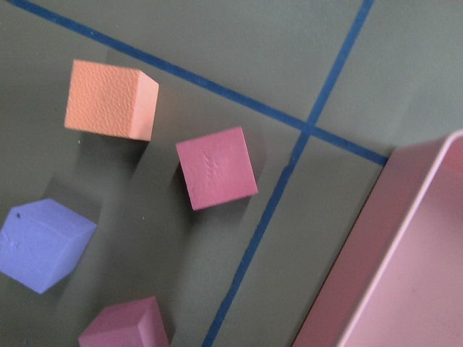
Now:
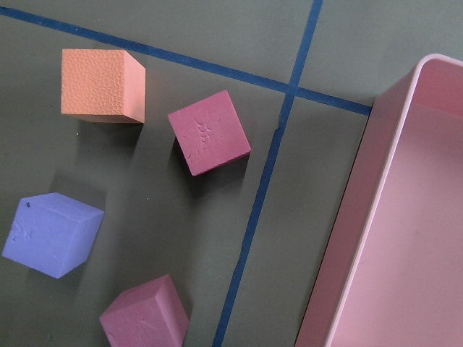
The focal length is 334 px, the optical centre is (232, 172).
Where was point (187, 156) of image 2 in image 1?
[190, 189]
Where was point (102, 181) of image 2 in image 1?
[99, 194]
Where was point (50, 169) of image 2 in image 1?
[46, 173]
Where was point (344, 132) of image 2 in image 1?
[355, 180]
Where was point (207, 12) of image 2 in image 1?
[231, 34]
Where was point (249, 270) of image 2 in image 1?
[237, 304]
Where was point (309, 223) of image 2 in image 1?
[305, 266]
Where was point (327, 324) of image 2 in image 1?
out of view
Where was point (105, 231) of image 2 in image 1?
[96, 245]
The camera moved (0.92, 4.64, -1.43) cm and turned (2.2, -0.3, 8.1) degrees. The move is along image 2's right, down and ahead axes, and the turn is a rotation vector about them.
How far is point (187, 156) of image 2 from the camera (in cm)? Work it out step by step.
Same point in image 1: (190, 189)
Lens distortion: small
Without the rotation = (190, 189) rotated by (-2.2, 0.3, -8.1) degrees = (195, 207)
Shift in y = 207 - 156 = 51 px
Pixels from centre = 207 - 172 = 35 px
Depth = (focal length · move down - pixels from centre · move ahead) / shift = (334 · 4.64 - 35 · (-1.43)) / 51 = (1549.76 - (-50.05)) / 51 = 1599.81 / 51 = 31.4 cm
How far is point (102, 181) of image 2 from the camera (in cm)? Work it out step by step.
Same point in image 1: (99, 194)
Lens distortion: small
Without the rotation = (99, 194) rotated by (-2.2, 0.3, -8.1) degrees = (106, 225)
Shift in y = 225 - 181 = 44 px
Pixels from centre = 225 - 172 = 53 px
Depth = (focal length · move down - pixels from centre · move ahead) / shift = (334 · 4.64 - 53 · (-1.43)) / 44 = (1549.76 - (-75.79)) / 44 = 1625.55 / 44 = 36.9 cm
